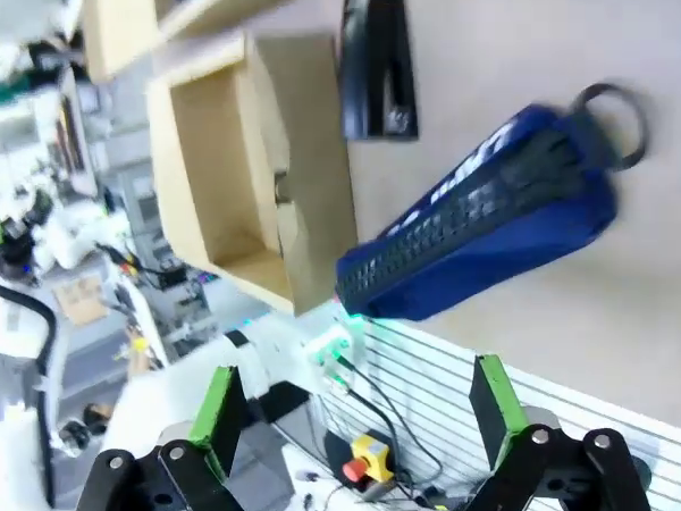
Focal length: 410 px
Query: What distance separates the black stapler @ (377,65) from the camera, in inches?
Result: 10.4
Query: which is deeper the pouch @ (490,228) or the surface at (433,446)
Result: surface at (433,446)
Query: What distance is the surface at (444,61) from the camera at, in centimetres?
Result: 26.1
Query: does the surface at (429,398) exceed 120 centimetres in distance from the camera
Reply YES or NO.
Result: NO.
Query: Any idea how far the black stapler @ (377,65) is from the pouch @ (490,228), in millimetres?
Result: 149
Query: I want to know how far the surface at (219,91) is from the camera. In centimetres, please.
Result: 45.0
